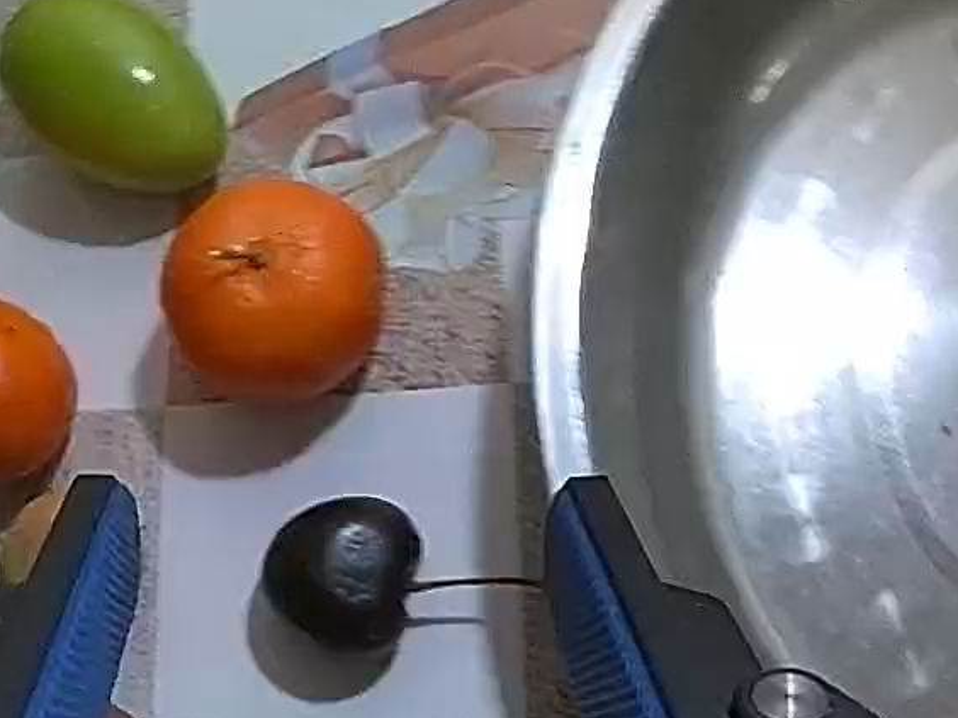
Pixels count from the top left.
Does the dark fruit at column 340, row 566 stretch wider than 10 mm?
yes
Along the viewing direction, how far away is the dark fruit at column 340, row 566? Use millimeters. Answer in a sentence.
In this image, the depth of the dark fruit at column 340, row 566 is roughly 158 mm.
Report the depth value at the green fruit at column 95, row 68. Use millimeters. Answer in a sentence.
In camera coordinates, the green fruit at column 95, row 68 has a depth of 198 mm.
